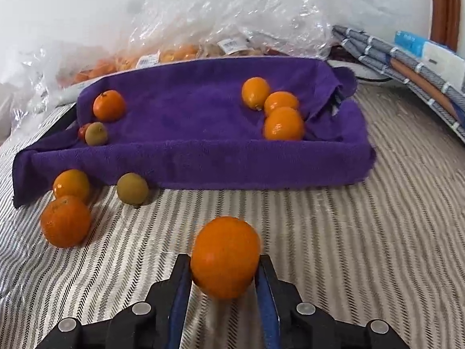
Question: The orange @ (226, 248) less wide than 0.5 inches? True or false?
Answer: false

Question: How far is it from the orange @ (226, 248) over to the striped bedcover @ (432, 248) (inches)?
Answer: 5.7 inches

